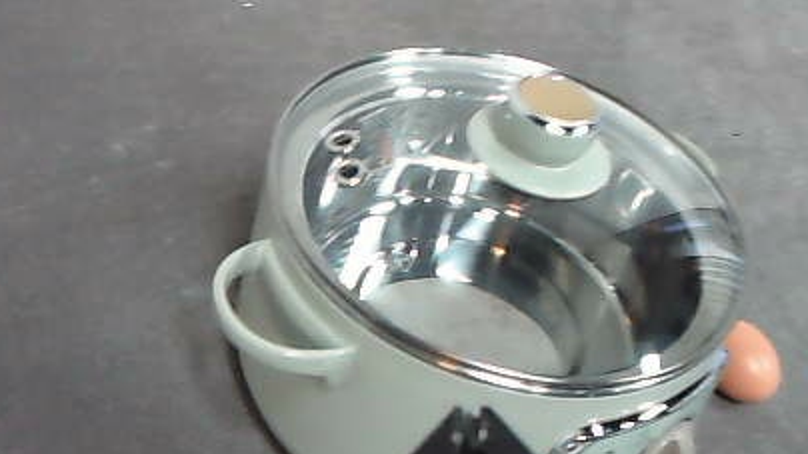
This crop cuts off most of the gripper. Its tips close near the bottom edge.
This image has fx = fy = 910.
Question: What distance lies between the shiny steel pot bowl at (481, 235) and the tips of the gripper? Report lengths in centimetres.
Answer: 42.4 centimeters

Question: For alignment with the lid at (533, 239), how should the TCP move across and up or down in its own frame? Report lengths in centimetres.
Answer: right: 3.8 centimeters / down: 11.3 centimeters

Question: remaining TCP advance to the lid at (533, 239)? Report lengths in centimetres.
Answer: 40.9 centimeters

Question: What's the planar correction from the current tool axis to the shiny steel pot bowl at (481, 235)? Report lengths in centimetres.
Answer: right: 0.6 centimeters / down: 11.1 centimeters

